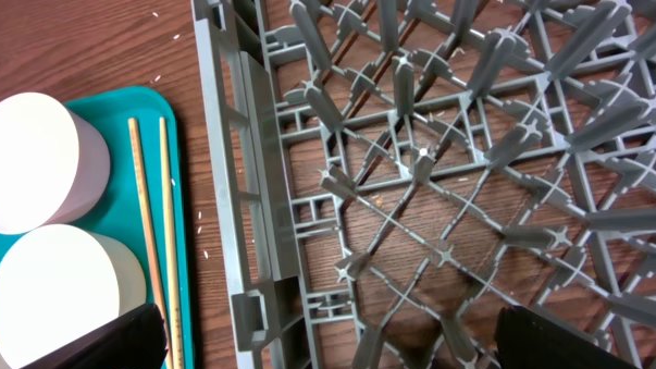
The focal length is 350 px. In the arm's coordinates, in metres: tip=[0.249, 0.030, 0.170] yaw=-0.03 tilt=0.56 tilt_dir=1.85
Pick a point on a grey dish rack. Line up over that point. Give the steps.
Grey dish rack: at (272, 281)
Spot straight below the gripper: (375, 264)
Offset right in the picture ≈ -0.058 m
Offset up in the picture ≈ -0.006 m
Picture right, in the arm's axes = (cos(yaw), sin(yaw)) = (cos(-0.03), sin(-0.03)) = (1.000, -0.030)
Picture up, in the arm's axes = (-sin(yaw), cos(yaw)) = (0.030, 1.000)
Move = offset right × picture right + offset up × picture up = -0.058 × (1.000, -0.030) + (-0.006) × (0.030, 1.000) = (-0.058, -0.004) m
New position = tip + move = (0.249, 0.030) + (-0.058, -0.004) = (0.191, 0.026) m
Distance to move = √((-0.058)² + (-0.004)²) = 0.058 m
Lined up to begin with (within 0.02 m)? 0.058 ≥ 0.02, so no
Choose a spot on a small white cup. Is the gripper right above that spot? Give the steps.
Small white cup: at (47, 151)
Spot straight below the gripper: (375, 264)
Offset right in the picture ≈ -0.266 m
Offset up in the picture ≈ 0.088 m
Picture right, in the arm's axes = (cos(yaw), sin(yaw)) = (cos(-0.03), sin(-0.03)) = (1.000, -0.030)
Picture up, in the arm's axes = (-sin(yaw), cos(yaw)) = (0.030, 1.000)
Move = offset right × picture right + offset up × picture up = -0.266 × (1.000, -0.030) + 0.088 × (0.030, 1.000) = (-0.263, 0.096) m
New position = tip + move = (0.249, 0.030) + (-0.263, 0.096) = (-0.014, 0.126) m
Distance to move = √((-0.263)² + 0.096²) = 0.280 m
Lined up (within 0.02 m)? 0.280 ≥ 0.02, so no
